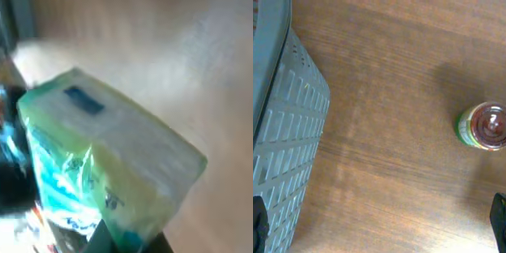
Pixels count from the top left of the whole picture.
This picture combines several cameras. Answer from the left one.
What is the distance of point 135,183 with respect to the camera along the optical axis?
0.250 feet

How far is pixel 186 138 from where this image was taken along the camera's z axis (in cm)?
18.0

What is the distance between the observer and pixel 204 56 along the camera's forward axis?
0.142 meters

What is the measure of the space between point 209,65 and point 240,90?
2.3 centimetres

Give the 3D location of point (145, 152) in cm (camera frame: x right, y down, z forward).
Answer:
(0.6, 0.8, 8.1)

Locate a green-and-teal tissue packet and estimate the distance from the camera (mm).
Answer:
(106, 164), 77 mm

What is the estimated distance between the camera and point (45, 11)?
13.42 inches

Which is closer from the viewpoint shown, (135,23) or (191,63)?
(191,63)

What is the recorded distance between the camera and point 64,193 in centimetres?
9.2

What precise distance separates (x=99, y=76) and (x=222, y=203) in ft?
0.548

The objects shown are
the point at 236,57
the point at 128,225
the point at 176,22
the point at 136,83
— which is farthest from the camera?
the point at 136,83

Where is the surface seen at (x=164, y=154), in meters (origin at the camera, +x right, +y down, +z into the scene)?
(0.012, 0.009, 0.082)

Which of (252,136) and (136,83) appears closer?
(252,136)

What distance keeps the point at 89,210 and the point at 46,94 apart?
0.135ft

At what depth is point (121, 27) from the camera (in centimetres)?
20.3

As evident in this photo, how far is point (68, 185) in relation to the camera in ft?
0.289

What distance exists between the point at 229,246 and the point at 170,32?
0.148m

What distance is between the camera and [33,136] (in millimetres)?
87
